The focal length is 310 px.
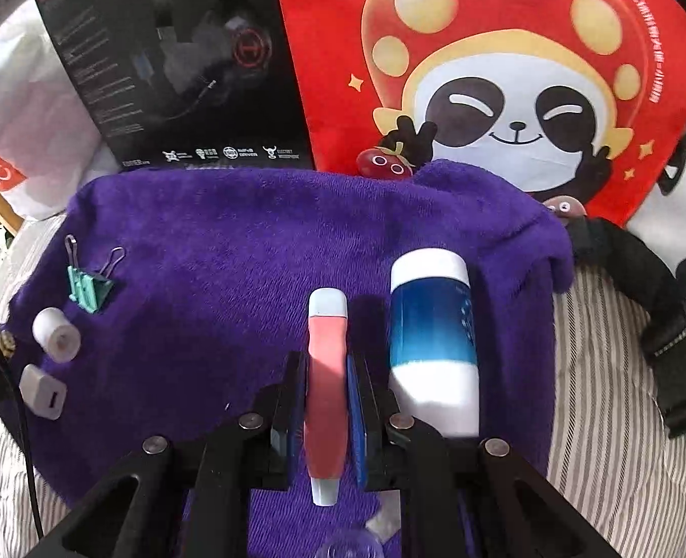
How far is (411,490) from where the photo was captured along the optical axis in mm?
54

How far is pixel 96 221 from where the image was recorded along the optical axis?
19.4cm

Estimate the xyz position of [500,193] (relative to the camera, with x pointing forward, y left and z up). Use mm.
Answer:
(129, -74, 40)

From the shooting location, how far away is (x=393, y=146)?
0.506 feet

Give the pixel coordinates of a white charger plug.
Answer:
(42, 391)

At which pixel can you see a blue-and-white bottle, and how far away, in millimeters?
(434, 338), 107 millimeters

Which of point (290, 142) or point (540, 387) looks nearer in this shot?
point (540, 387)

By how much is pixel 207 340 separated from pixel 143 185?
12.8 cm

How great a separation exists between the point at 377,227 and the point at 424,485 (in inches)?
4.82

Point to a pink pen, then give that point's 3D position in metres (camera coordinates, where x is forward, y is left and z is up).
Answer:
(326, 383), at (0.112, 0.006, -0.039)

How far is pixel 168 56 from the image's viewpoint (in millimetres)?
138

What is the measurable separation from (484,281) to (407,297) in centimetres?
5.1

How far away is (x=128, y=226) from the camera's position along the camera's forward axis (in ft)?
0.639

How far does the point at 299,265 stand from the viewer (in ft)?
0.540

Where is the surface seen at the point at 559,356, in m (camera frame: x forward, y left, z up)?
(0.133, -0.116, -0.040)

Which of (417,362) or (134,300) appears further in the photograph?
(134,300)

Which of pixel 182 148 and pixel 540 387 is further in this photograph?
pixel 182 148

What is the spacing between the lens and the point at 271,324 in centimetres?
15.1

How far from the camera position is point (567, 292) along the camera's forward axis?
151 millimetres

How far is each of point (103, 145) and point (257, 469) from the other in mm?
327
